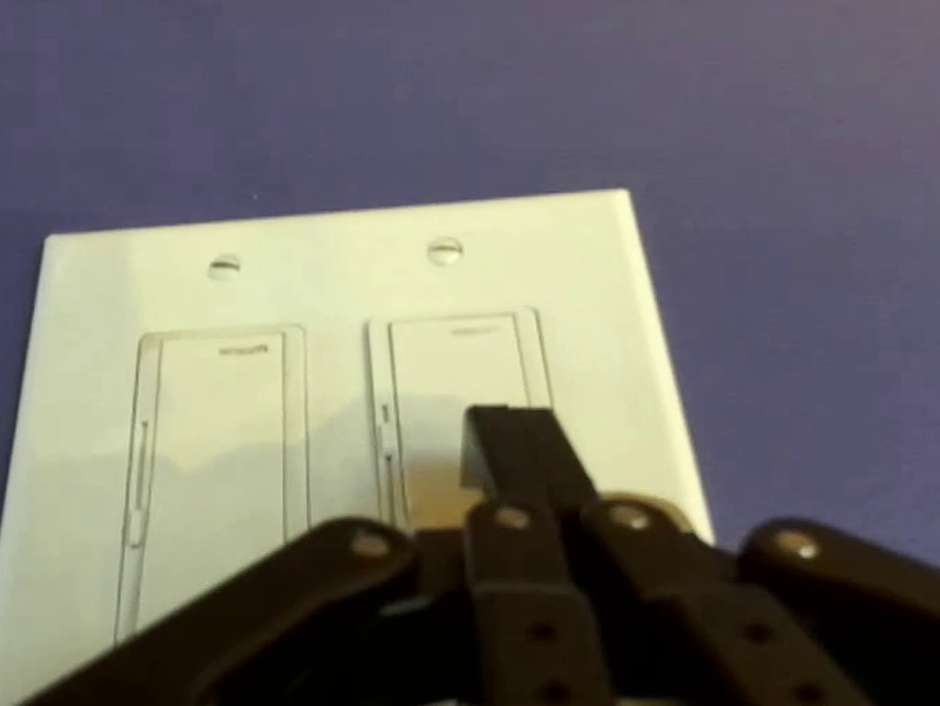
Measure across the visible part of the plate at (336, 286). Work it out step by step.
Actual span ≈ 13.3 cm
Opposite edges: (8, 484), (657, 309)
Span in the image = sqrt((657 - 8)^2 + (484 - 309)^2) = 672 px
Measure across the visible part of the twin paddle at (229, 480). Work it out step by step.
Actual span ≈ 3.4 cm
Opposite edges: (129, 477), (306, 484)
Span in the image = sqrt((306 - 129)^2 + (484 - 477)^2) = 177 px
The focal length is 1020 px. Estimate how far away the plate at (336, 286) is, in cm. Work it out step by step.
Depth = focal length * actual span / span in the image = 1020 * 13.3 / 672 = 20.2 cm
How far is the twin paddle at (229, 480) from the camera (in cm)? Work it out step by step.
Depth = focal length * actual span / span in the image = 1020 * 3.4 / 177 = 19.6 cm
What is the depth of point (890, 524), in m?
0.19
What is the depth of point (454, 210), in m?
0.22
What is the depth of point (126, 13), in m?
0.26
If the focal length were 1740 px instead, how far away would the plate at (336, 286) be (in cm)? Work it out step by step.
Depth = focal length * actual span / span in the image = 1740 * 13.3 / 672 = 34.4 cm
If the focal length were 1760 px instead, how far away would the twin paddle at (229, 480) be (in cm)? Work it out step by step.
Depth = focal length * actual span / span in the image = 1760 * 3.4 / 177 = 33.8 cm
